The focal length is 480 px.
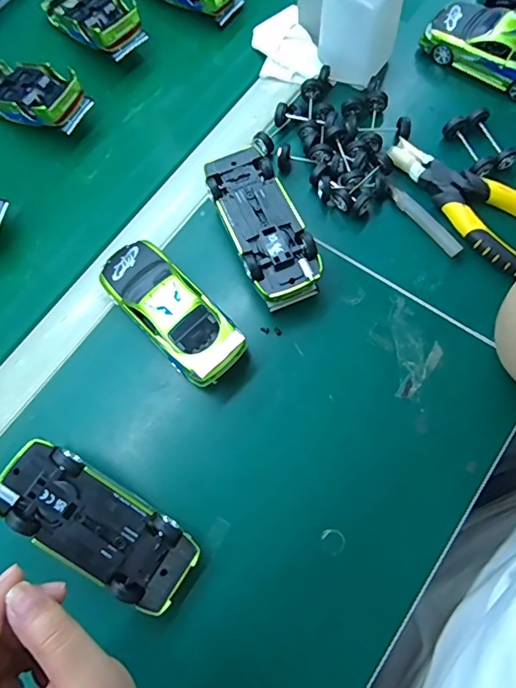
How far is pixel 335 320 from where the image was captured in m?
0.37

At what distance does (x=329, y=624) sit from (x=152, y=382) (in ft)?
0.66

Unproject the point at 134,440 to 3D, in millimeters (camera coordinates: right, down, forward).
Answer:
(-90, 70, 351)

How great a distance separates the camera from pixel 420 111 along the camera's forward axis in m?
0.43

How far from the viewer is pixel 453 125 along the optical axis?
1.328 ft

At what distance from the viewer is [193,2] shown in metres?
0.47

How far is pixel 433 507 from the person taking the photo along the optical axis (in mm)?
327

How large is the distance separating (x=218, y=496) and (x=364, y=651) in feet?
0.43

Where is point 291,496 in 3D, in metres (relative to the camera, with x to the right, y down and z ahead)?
(0.023, 0.106, 0.335)

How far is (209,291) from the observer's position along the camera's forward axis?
390 millimetres

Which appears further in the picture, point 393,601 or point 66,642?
point 393,601

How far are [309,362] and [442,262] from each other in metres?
0.13

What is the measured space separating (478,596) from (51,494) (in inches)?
11.80

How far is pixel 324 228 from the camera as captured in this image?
1.306 feet

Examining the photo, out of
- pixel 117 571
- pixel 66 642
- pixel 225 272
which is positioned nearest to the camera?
pixel 66 642

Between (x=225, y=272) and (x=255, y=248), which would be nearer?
(x=255, y=248)

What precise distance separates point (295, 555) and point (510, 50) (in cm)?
43.3

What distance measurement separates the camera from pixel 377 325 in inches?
14.52

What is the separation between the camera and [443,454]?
0.34 m

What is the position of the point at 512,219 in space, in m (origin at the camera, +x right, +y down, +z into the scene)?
(0.205, -0.100, 0.389)

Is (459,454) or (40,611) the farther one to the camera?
(459,454)

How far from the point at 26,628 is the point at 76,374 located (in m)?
0.19

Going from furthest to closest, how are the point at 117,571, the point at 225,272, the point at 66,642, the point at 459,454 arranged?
the point at 225,272 → the point at 459,454 → the point at 117,571 → the point at 66,642
